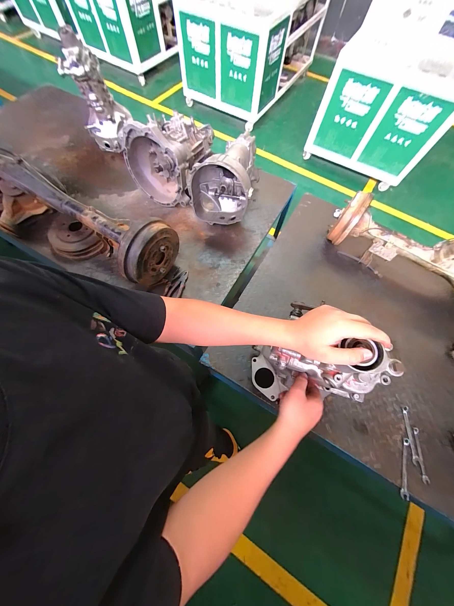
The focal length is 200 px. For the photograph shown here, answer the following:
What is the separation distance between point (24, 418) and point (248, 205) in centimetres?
116.7

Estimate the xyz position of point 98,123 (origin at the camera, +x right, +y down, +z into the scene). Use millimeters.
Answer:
(-740, -1032, 1157)

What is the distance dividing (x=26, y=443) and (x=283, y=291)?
938mm

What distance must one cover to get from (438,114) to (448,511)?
2.587m

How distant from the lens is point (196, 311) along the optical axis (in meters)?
0.372

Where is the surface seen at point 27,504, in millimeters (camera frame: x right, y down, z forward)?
(-140, 142, 142)

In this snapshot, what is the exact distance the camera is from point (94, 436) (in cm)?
20.1

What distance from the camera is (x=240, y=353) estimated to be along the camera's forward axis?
0.789m

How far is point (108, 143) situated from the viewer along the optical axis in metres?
1.207

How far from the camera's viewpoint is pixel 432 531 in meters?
1.156

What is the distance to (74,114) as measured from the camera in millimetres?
1322

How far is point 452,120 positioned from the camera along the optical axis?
1606 mm

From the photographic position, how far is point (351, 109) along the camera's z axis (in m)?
1.871

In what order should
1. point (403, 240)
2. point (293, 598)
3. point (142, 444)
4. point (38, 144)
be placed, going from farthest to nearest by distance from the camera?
point (38, 144), point (293, 598), point (403, 240), point (142, 444)

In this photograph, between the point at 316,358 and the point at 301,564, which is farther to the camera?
the point at 301,564

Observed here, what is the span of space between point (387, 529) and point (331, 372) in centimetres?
165.5

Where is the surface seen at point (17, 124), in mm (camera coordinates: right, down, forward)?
(-1355, -1151, 1302)

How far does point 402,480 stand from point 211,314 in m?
0.870

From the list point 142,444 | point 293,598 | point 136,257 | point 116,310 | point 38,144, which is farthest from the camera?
point 38,144

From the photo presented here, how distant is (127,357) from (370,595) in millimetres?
1924

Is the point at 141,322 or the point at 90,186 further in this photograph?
the point at 90,186

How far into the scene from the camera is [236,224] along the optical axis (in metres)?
1.054

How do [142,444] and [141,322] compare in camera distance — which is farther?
[141,322]
